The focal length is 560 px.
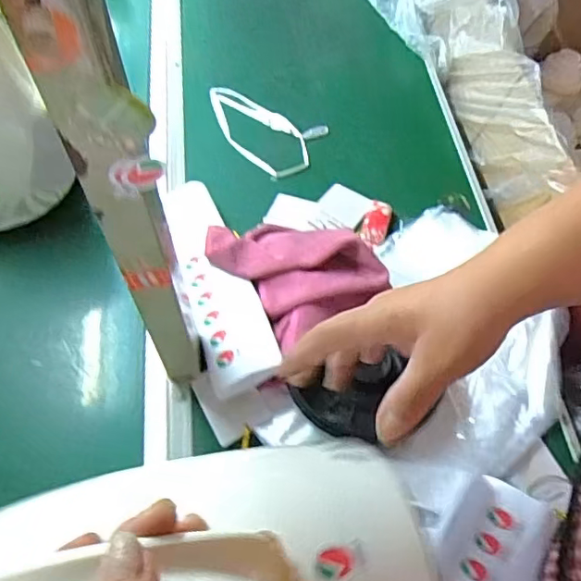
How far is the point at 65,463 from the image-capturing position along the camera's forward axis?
486mm

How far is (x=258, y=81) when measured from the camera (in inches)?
29.00

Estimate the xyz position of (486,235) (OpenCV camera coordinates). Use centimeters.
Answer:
(20.7, -5.8, 59.0)

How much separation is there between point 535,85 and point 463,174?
11.6 centimetres

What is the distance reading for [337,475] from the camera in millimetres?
309

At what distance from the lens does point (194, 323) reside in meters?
0.518

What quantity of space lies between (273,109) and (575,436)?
494 millimetres

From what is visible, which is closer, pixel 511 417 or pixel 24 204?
pixel 511 417

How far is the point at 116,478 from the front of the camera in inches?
12.12

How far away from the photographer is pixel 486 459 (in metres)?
0.473

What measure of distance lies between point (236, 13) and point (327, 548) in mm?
754

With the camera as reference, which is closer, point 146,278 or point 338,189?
point 146,278

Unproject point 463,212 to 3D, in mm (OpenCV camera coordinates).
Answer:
(192, -86, 617)

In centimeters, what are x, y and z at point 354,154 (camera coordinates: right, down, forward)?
(7.7, -16.4, 67.0)

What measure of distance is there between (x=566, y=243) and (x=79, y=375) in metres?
0.427

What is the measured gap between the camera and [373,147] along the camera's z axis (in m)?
0.677

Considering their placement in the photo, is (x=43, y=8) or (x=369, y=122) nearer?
(x=43, y=8)

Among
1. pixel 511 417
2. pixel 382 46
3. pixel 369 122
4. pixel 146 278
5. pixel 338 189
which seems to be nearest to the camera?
pixel 146 278

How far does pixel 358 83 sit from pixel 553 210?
488 mm

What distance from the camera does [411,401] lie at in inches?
12.06

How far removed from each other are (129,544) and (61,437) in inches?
13.13

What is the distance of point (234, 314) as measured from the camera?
511 millimetres

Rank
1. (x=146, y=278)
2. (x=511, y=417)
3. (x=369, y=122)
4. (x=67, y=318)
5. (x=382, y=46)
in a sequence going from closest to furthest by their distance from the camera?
(x=146, y=278) < (x=511, y=417) < (x=67, y=318) < (x=369, y=122) < (x=382, y=46)
